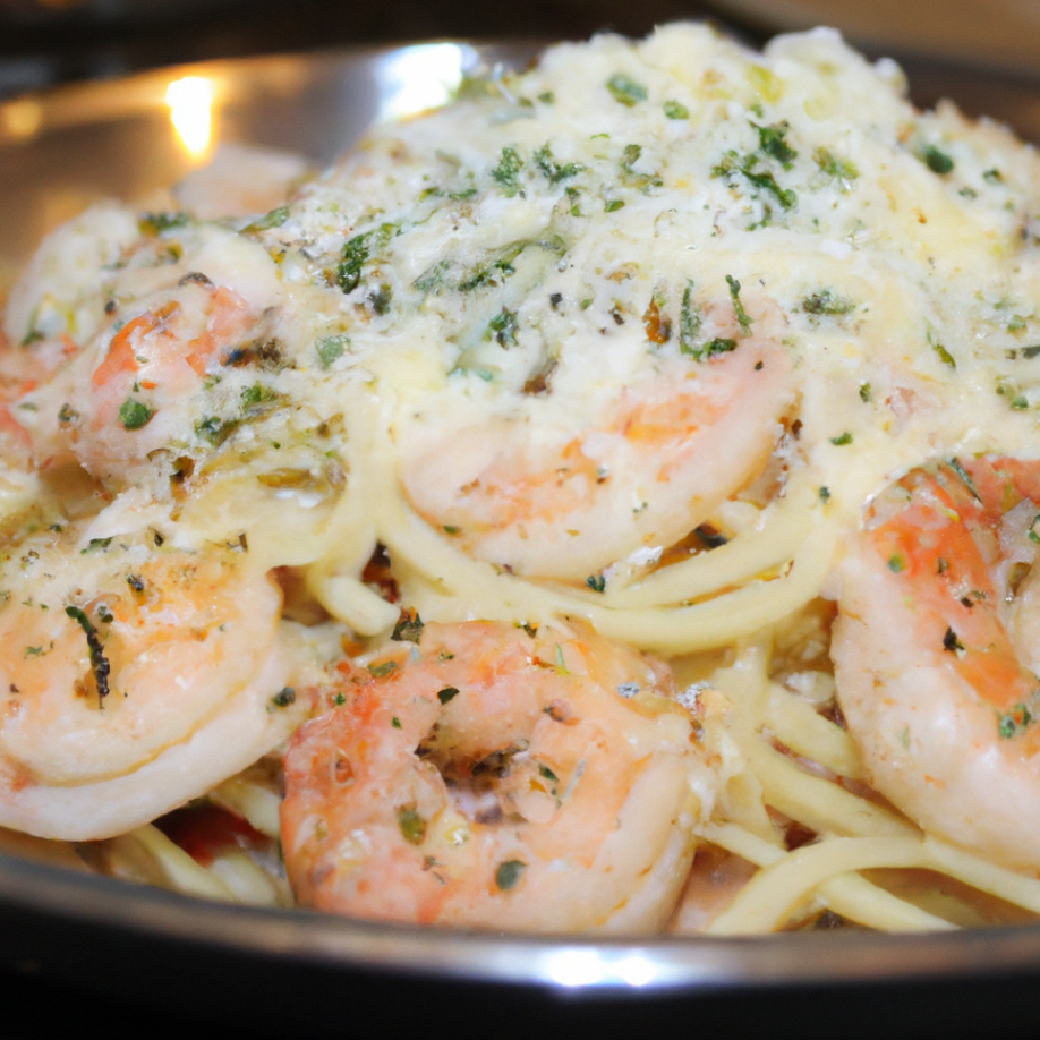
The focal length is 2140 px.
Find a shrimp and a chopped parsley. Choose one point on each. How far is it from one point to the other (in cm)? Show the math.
Shrimp: pixel (497, 784), depth ≈ 24.0 cm
Chopped parsley: pixel (93, 653), depth ≈ 24.3 cm
Difference in the image plane ≈ 4.8 cm
Depth difference = 24.3 − 24.0 = 0.3 cm
Straight-line distance = √(difference in the image plane² + depth difference²) = √(4.8² + 0.3²) = 4.8 cm
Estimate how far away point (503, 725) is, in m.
0.24
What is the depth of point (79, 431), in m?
0.26
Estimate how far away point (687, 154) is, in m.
0.28
